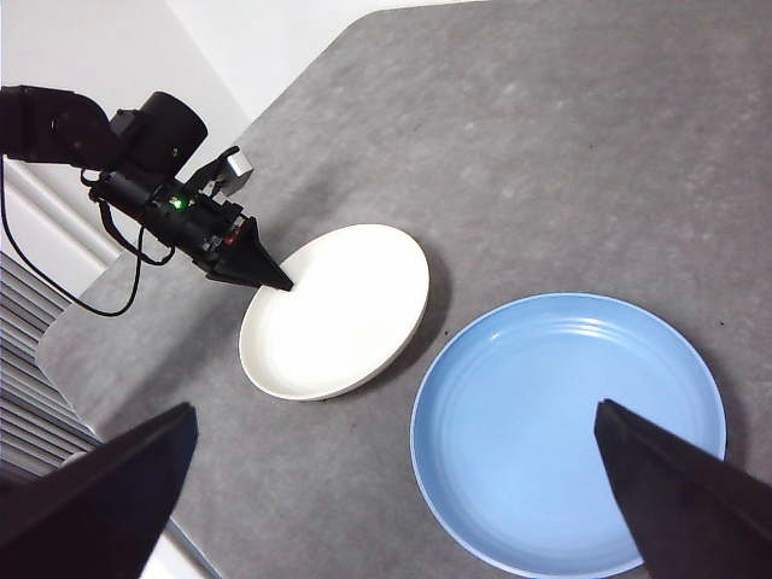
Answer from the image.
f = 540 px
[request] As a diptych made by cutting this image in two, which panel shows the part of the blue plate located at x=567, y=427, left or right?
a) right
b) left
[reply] a
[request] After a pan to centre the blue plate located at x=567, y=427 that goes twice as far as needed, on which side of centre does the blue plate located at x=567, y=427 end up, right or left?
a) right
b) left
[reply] b
